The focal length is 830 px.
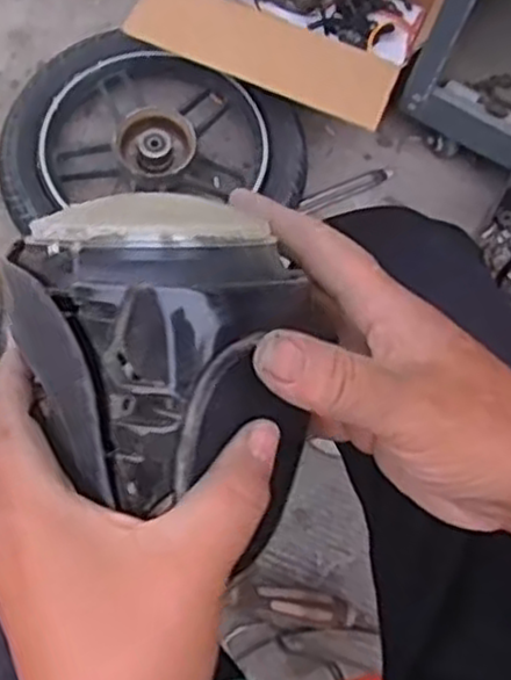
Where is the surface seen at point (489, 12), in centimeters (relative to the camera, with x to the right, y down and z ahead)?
(30.5, -42.7, 104.4)

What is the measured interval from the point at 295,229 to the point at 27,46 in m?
0.876

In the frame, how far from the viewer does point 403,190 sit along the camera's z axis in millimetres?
1033

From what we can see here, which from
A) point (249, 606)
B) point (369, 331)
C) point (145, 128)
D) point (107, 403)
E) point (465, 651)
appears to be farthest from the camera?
point (145, 128)

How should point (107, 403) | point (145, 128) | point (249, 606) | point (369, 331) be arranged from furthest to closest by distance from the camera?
point (145, 128)
point (249, 606)
point (369, 331)
point (107, 403)

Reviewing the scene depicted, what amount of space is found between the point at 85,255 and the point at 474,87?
0.836 meters

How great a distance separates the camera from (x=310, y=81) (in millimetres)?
925

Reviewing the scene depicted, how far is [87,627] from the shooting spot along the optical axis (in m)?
0.271

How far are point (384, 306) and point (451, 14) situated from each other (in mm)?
628

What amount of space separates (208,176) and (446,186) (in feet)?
0.996

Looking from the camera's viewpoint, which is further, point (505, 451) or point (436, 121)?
point (436, 121)

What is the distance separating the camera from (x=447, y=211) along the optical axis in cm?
103.9

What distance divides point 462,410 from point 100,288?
0.423 ft

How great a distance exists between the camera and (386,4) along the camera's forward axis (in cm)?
110.7

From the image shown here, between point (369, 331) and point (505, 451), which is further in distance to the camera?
point (369, 331)

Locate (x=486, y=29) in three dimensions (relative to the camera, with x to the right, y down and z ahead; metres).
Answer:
(0.300, -0.403, 1.043)

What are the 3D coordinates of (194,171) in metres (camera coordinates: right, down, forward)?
(-0.073, -0.203, 0.976)

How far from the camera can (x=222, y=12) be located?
3.020ft

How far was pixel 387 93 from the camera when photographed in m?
0.927

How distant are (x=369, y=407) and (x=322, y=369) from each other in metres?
0.020

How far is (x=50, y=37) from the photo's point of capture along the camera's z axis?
1076mm

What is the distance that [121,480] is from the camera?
286mm
